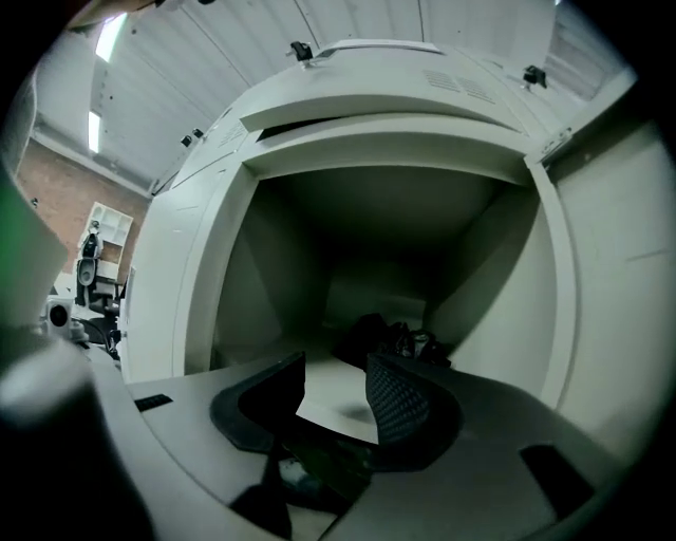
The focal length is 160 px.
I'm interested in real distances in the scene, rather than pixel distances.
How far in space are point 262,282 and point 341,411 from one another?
194mm

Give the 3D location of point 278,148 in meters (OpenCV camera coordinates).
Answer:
(-0.053, -0.113, 0.115)

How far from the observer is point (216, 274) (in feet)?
0.42

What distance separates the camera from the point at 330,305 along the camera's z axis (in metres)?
0.45

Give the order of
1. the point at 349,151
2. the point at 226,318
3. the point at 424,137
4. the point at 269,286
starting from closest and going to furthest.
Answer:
the point at 424,137 → the point at 349,151 → the point at 226,318 → the point at 269,286

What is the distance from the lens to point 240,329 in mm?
189

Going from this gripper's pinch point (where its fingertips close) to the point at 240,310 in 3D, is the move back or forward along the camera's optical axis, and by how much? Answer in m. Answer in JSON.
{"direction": "forward", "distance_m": 0.083}

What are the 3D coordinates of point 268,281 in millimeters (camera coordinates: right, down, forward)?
(-108, 11, 237)

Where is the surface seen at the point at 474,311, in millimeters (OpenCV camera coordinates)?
(155, 42, 143)

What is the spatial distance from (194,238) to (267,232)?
11.1 centimetres

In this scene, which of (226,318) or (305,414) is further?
(226,318)

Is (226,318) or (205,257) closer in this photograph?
(205,257)

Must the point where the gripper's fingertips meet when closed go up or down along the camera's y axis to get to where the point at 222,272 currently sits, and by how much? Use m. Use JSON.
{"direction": "up", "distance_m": 0.055}

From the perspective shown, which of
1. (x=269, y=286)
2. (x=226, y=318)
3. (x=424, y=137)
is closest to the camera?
(x=424, y=137)

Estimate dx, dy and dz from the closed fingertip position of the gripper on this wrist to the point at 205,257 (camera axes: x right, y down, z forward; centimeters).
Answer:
(-10.9, -6.8, 0.8)

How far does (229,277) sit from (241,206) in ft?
0.28

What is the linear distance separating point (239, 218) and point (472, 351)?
28.0 cm

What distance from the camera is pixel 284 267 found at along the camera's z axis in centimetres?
26.8

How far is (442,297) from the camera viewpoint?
0.27m

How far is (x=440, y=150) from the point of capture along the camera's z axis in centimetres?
8.4

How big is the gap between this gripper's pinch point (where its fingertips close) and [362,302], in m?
0.33

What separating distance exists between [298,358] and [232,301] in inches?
5.82

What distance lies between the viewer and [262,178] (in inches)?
5.92

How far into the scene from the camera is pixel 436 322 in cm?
26.4

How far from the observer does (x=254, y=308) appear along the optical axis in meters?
0.21

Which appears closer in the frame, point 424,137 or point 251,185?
point 424,137

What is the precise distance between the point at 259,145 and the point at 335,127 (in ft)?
0.27
